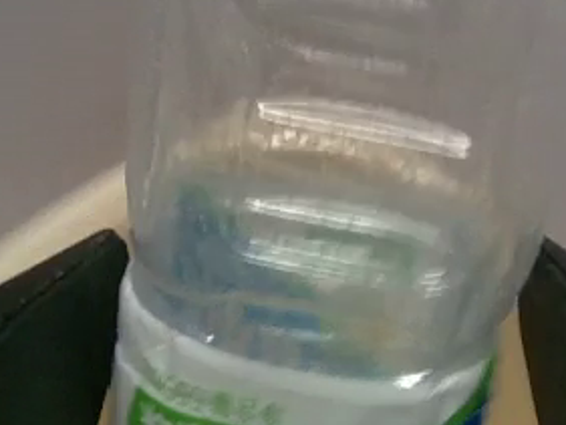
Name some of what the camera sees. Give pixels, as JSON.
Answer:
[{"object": "clear bottle", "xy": [335, 170]}]

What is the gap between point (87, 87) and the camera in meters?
0.35

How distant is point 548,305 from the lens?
121 mm

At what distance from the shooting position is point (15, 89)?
0.33 metres

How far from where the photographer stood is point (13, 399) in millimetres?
106

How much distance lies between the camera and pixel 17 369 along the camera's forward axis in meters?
0.11

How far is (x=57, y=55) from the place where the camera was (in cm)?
32.5

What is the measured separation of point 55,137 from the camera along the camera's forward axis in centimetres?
36.3

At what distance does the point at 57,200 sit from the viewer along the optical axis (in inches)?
15.64
